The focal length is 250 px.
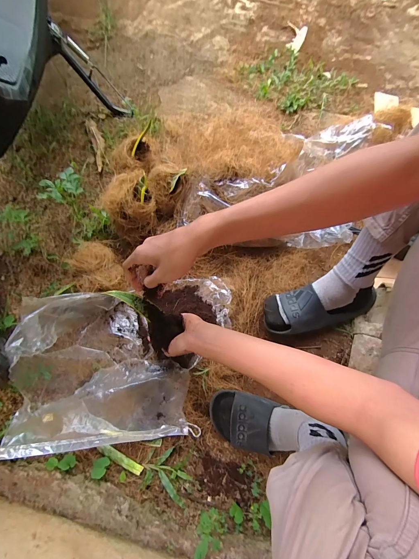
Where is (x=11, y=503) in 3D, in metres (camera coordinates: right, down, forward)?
(-0.372, 0.429, 0.425)

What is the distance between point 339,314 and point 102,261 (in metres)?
0.554

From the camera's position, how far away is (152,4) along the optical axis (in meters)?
1.024

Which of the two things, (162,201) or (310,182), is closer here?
(310,182)

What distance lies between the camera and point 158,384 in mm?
520

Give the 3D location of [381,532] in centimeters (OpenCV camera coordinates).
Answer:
(11.8, 17.3, 13.1)

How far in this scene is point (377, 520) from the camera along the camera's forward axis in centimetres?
14.3

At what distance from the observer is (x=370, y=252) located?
1.566ft

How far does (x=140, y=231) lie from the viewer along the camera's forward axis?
62.4cm

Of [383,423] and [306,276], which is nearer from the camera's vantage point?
[383,423]

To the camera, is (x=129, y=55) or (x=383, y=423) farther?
(x=129, y=55)

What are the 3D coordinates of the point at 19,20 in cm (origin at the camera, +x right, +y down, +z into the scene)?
(-35.1, -46.6, 60.3)

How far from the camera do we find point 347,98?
2.740 ft

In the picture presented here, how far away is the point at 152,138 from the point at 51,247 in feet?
1.261

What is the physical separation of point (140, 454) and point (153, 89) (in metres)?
0.994

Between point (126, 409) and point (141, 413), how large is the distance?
0.034 meters

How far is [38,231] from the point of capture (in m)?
0.722

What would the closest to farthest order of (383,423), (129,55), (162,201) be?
1. (383,423)
2. (162,201)
3. (129,55)

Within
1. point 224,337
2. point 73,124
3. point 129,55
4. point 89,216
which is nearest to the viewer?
point 224,337

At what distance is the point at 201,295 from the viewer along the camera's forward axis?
0.635 m

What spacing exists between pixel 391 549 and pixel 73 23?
140.8cm

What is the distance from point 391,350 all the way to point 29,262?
2.727 ft

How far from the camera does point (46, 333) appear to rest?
0.485m
